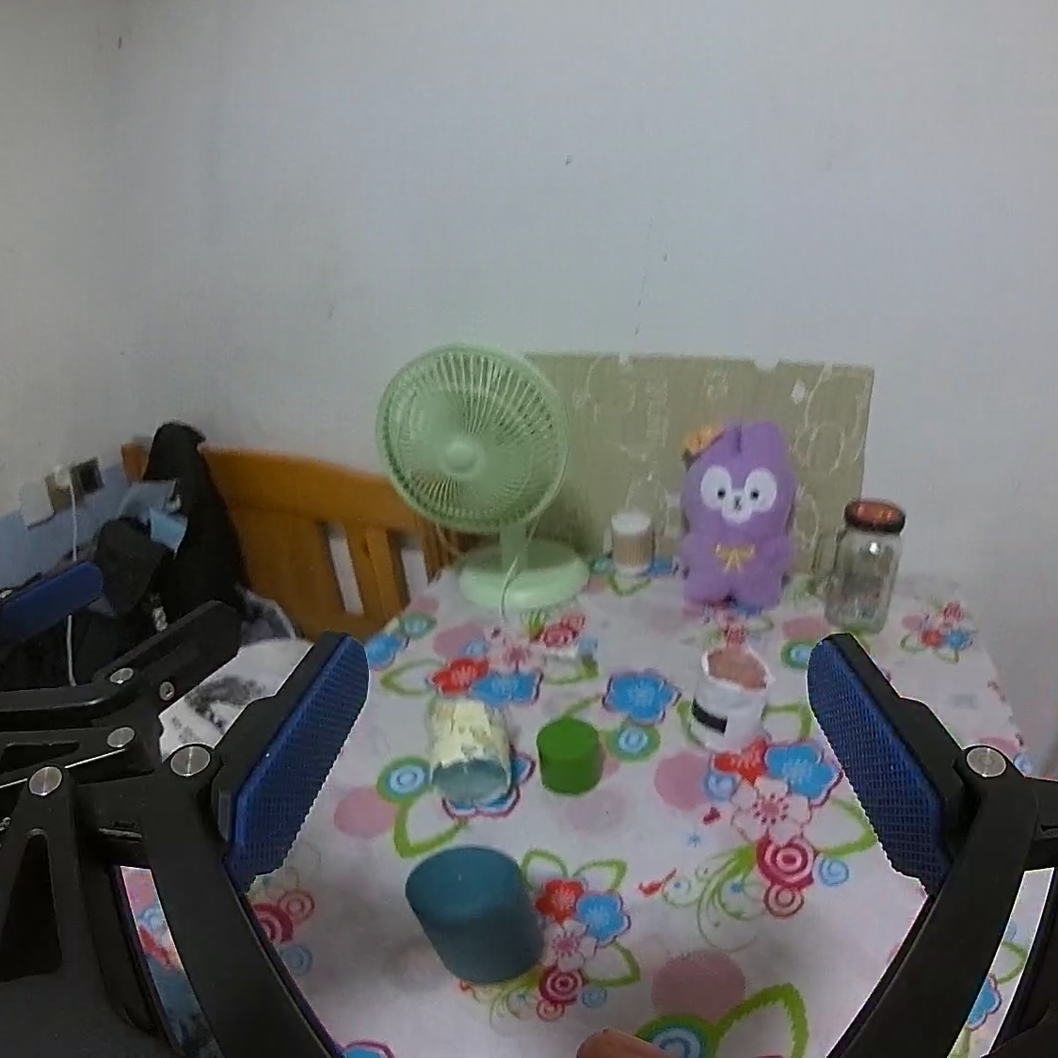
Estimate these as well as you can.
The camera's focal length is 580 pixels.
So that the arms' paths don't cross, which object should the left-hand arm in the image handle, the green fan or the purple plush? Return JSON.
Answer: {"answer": "the green fan"}
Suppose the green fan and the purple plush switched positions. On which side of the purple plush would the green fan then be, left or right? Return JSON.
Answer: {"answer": "right"}
